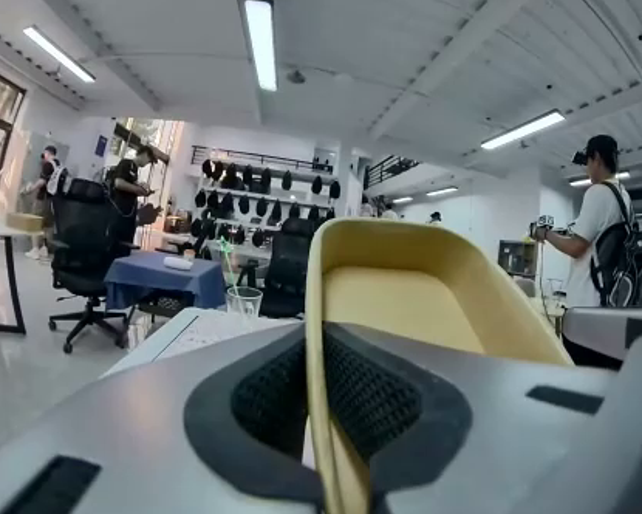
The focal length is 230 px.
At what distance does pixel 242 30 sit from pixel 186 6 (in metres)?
0.59

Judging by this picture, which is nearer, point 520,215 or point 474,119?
point 474,119

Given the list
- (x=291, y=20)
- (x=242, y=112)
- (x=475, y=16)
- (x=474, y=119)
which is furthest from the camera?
(x=242, y=112)

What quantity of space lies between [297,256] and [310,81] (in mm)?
2221

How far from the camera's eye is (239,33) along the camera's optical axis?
159.5cm

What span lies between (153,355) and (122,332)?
1.70 meters

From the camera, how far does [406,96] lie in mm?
2411

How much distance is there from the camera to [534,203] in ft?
11.38

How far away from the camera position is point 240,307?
51.8 centimetres

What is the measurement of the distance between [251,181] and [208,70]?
1.63 meters

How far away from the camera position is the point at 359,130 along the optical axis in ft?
12.29

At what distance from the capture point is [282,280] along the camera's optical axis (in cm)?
221.5

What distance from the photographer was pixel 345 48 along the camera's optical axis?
1784mm

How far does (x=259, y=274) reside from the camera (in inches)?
89.82

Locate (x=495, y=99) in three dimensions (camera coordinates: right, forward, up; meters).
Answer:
(2.240, 2.103, 1.866)

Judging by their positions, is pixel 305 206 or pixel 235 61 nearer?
pixel 235 61

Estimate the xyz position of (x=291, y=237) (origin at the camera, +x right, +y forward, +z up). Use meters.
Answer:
(-0.282, 2.230, 0.181)
